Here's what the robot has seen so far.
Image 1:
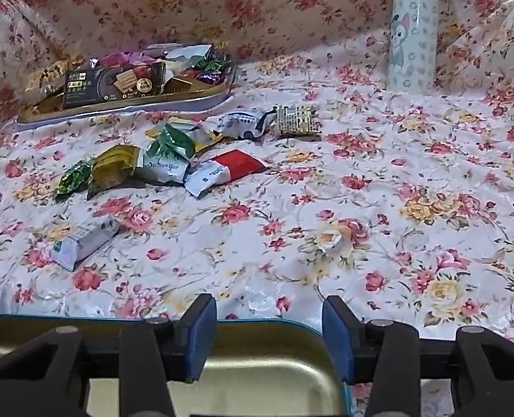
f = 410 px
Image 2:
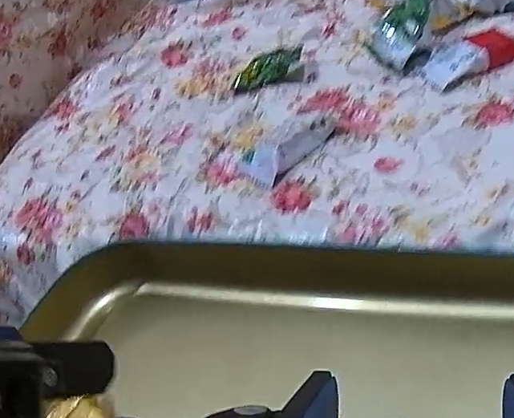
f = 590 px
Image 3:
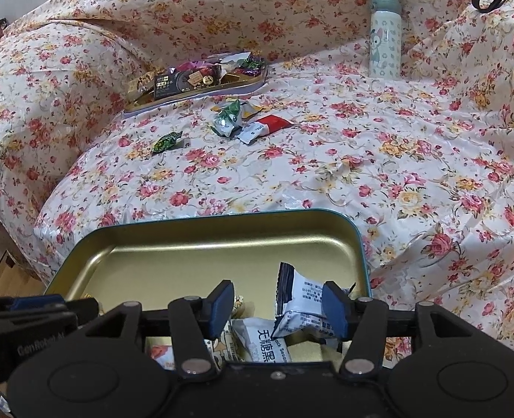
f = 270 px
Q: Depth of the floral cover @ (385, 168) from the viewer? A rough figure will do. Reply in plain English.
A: Looks like 11 inches.
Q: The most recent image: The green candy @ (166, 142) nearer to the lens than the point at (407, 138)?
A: no
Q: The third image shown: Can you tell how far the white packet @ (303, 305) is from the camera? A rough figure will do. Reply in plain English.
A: The camera is 6 inches from the white packet @ (303, 305).
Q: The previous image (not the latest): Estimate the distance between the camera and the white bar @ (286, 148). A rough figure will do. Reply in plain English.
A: The depth is 13 inches.
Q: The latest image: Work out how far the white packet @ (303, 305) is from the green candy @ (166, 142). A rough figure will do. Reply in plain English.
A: That's roughly 12 inches.
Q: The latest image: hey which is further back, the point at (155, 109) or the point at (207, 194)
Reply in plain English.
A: It would be the point at (155, 109).
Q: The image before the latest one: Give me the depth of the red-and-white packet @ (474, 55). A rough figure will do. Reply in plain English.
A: That's 14 inches.
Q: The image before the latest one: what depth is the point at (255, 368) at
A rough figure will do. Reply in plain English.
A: Roughly 11 inches.
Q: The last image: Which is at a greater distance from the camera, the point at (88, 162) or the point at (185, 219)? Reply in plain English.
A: It's the point at (88, 162).
